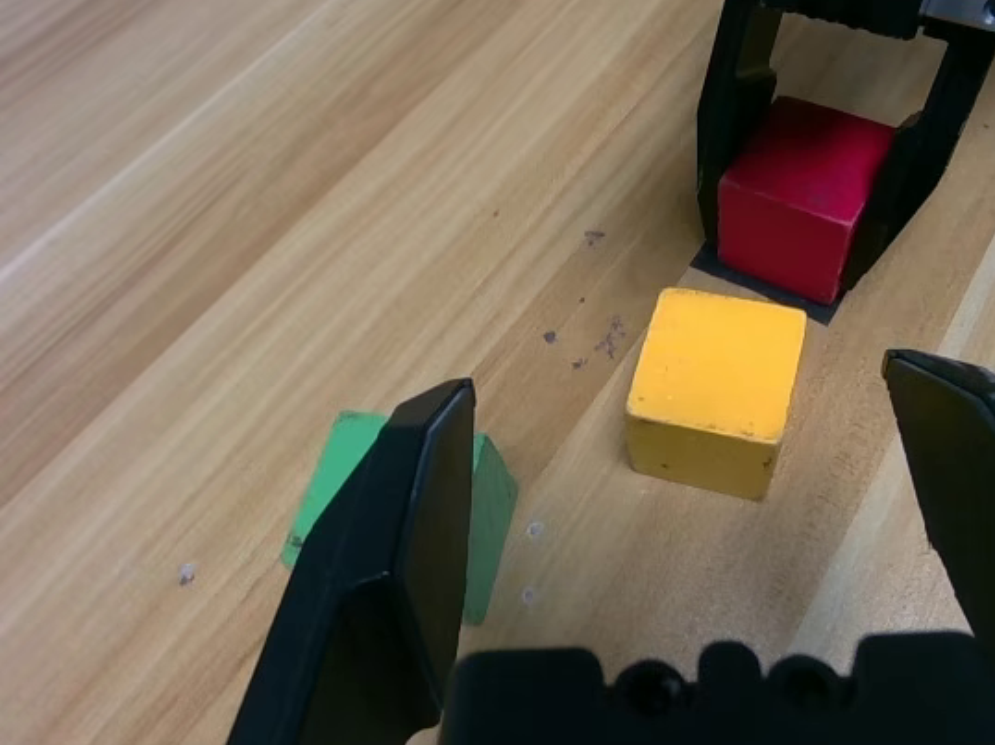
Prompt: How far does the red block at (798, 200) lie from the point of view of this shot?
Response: Around 20.8 cm

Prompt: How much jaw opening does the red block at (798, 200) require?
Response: Around 4.1 cm

